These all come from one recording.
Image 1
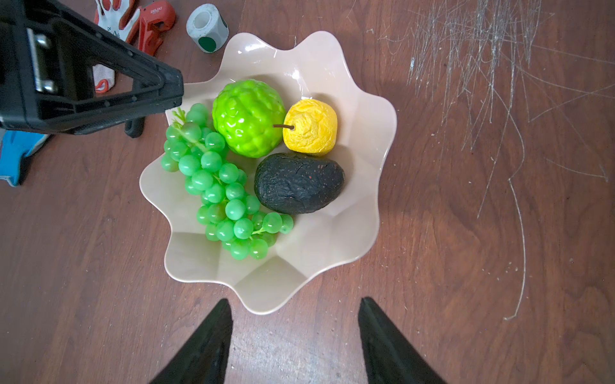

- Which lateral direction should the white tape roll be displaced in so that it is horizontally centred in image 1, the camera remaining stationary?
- right
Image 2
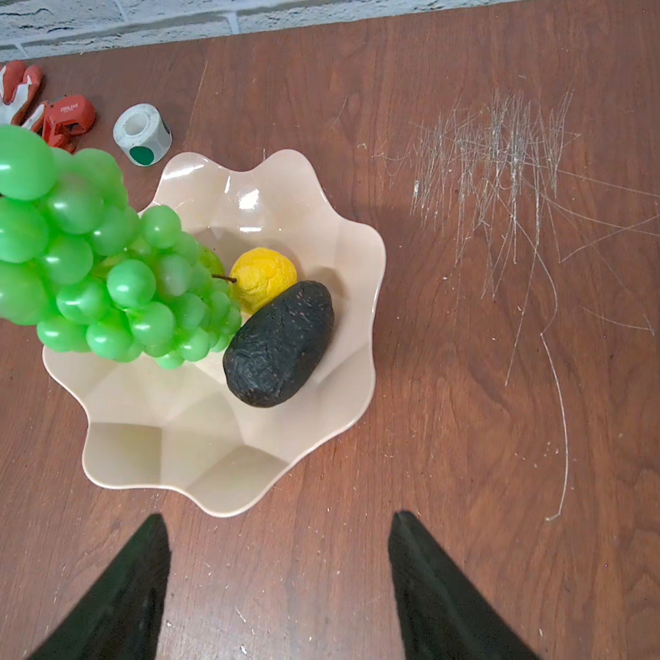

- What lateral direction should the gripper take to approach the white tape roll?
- left
